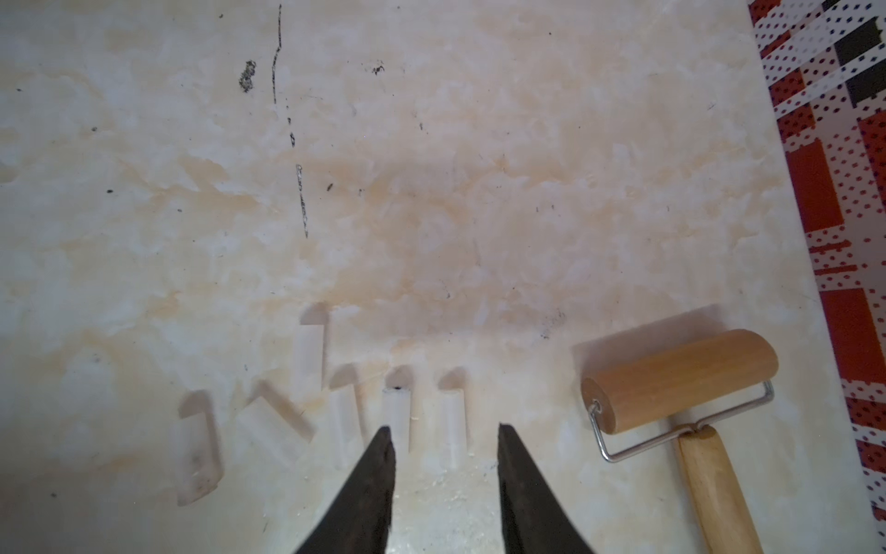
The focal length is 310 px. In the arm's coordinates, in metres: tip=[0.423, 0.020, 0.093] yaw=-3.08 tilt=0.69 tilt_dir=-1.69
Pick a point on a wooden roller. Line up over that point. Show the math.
Wooden roller: pixel (676, 380)
Going straight down, the gripper lands at: (426, 401)
Gap right in the picture ≈ 0.132 m
Gap up in the picture ≈ 0.012 m
Picture right, in the arm's axes = (cos(yaw), sin(yaw)) = (cos(-3.08), sin(-3.08)) = (-0.998, -0.062)
Picture up, in the arm's axes = (-sin(yaw), cos(yaw)) = (0.062, -0.998)
Move = gap right × picture right + gap up × picture up = 0.132 × (-0.998, -0.062) + 0.012 × (0.062, -0.998) = (-0.131, -0.020) m
Goal = tip + move = (0.423, 0.020) + (-0.131, -0.020) = (0.292, 0.000) m
Length of the move = √((-0.131)² + (-0.020)²) = 0.133 m
Lined up already (within 0.02 m)? 0.133 ≥ 0.02, so no
